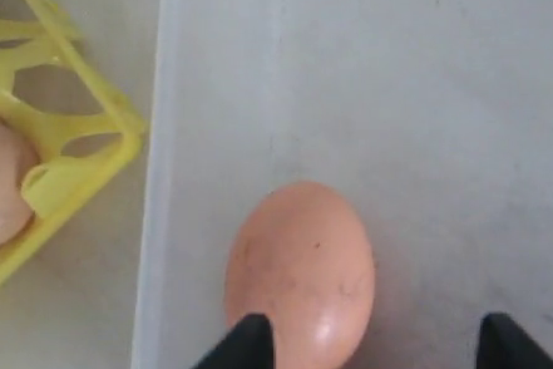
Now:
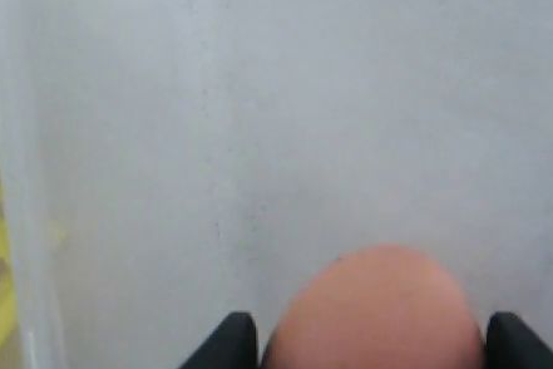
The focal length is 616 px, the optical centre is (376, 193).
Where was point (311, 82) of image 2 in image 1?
[365, 40]
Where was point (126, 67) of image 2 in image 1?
[223, 2]
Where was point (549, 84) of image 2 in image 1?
[541, 73]
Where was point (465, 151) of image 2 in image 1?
[470, 111]
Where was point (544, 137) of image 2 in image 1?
[530, 111]
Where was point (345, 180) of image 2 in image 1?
[376, 118]
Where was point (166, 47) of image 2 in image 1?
out of view
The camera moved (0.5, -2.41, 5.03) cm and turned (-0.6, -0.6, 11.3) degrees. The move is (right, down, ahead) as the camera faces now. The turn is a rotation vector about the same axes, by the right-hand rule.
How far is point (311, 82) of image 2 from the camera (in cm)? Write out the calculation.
Same point in image 1: (365, 40)
Lens distortion: small
Without the rotation = (365, 40) rotated by (0.6, 0.6, -11.3) degrees = (341, 38)
Parallax in y = 38 - 82 = -44 px
Pixels from centre = 38 - 193 = -155 px
Depth = (focal length × move down - pixels from centre × move ahead) / parallax = (616 × (-2.41) - (-155) × 5.03) / (-44) = (-1484.56 - (-779.65)) / (-44) = -704.91 / (-44) = 16.0 cm
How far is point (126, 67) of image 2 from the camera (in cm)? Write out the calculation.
Same point in image 1: (223, 2)
Lens distortion: small
Without the rotation = (223, 2) rotated by (0.6, 0.6, -11.3) degrees = (194, 29)
Parallax in x = 194 - 126 = 68 px
Pixels from centre = 194 - 376 = -182 px
Depth = (focal length × move right - pixels from centre × move ahead) / parallax = (616 × 0.5 - (-182) × 5.03) / 68 = (308 - (-915.46)) / 68 = 1223.46 / 68 = 18.0 cm
